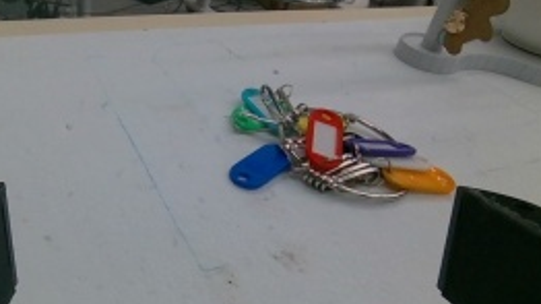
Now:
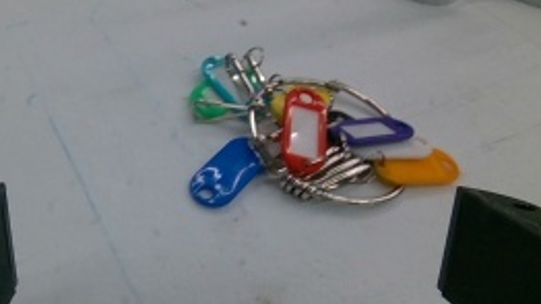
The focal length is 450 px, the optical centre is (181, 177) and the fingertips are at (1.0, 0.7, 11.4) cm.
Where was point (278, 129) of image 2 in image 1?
[303, 137]
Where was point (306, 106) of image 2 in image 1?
[326, 122]
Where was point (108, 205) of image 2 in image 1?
[163, 178]
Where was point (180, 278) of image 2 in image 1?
[220, 231]
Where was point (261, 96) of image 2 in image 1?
[289, 116]
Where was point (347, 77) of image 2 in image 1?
[362, 113]
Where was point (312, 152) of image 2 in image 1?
[331, 152]
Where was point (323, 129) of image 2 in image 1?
[339, 138]
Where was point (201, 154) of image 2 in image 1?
[239, 152]
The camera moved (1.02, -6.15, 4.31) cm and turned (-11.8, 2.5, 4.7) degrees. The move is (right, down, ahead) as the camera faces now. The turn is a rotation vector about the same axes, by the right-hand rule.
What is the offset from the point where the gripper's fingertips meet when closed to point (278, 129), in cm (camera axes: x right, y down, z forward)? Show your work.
Match in image 1: (303, 137)
Lens distortion: small
Without the rotation = (303, 137) rotated by (11.8, -2.5, -4.7) degrees = (279, 32)
Shift in y = 32 - 129 = -97 px
Pixels from centre = 32 - 177 = -145 px
Depth = (focal length * move down - pixels from centre * move ahead) / shift = (450 * (-6.15) - (-145) * 4.31) / (-97) = (-2767.5 - (-624.95)) / (-97) = -2142.55 / (-97) = 22.1 cm
Right of the camera = (x - centre x) * depth / focal length = (278 - 181) * 22.1 / 450 = 4.8 cm
Down from the camera = (y - centre y) * depth / focal length = (129 - 177) * 22.1 / 450 = -2.4 cm
Offset = (right, down, depth) - fingertips = (4.8, -2.4, 22.1) - (1.0, 0.7, 11.4) = (3.8, -3.1, 10.7) cm
Between the fingers? no
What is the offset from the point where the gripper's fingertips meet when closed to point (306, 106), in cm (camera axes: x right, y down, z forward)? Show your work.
Match in image 1: (326, 122)
Lens distortion: small
Without the rotation = (326, 122) rotated by (11.8, -2.5, -4.7) degrees = (302, 14)
Shift in y = 14 - 106 = -92 px
Pixels from centre = 14 - 177 = -163 px
Depth = (focal length * move down - pixels from centre * move ahead) / shift = (450 * (-6.15) - (-163) * 4.31) / (-92) = (-2767.5 - (-702.53)) / (-92) = -2064.97 / (-92) = 22.4 cm
Right of the camera = (x - centre x) * depth / focal length = (306 - 181) * 22.4 / 450 = 6.2 cm
Down from the camera = (y - centre y) * depth / focal length = (106 - 177) * 22.4 / 450 = -3.5 cm
Offset = (right, down, depth) - fingertips = (6.2, -3.5, 22.4) - (1.0, 0.7, 11.4) = (5.2, -4.2, 11.0) cm
Between the fingers? no
